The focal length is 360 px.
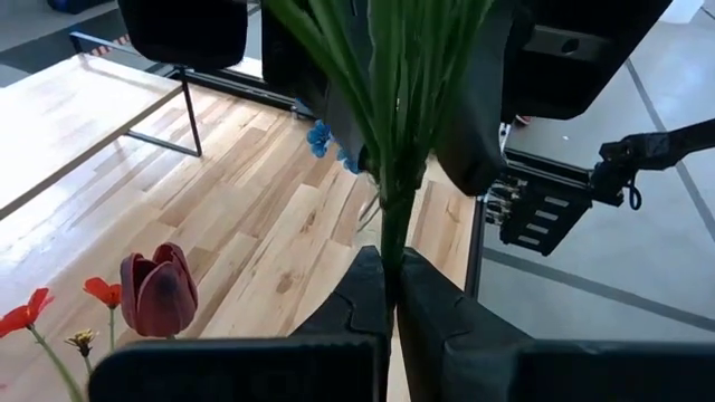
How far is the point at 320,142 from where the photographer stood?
1.116 feet

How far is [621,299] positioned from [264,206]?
1.731 metres

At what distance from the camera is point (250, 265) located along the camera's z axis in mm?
529

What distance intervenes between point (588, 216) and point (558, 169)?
1506 millimetres

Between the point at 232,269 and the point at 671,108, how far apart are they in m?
3.839

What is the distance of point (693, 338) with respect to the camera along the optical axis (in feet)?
4.959

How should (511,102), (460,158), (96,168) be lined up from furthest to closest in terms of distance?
(96,168) → (511,102) → (460,158)

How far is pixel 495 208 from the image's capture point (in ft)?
2.709

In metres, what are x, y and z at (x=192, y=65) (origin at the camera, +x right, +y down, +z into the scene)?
(-0.064, -0.053, 0.138)

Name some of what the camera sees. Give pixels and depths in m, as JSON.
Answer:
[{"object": "dark red tulip", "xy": [159, 293], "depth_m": 0.171}]

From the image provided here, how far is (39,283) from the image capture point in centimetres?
47.0

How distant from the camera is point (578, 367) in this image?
34mm

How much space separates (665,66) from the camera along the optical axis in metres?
3.631

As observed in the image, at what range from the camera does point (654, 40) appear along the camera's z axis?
405.4cm

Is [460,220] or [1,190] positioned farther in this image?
[460,220]

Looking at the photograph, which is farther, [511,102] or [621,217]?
[621,217]

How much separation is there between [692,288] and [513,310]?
97.0 cm

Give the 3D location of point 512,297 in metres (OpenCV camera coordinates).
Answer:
(0.656, 0.403, 1.549)
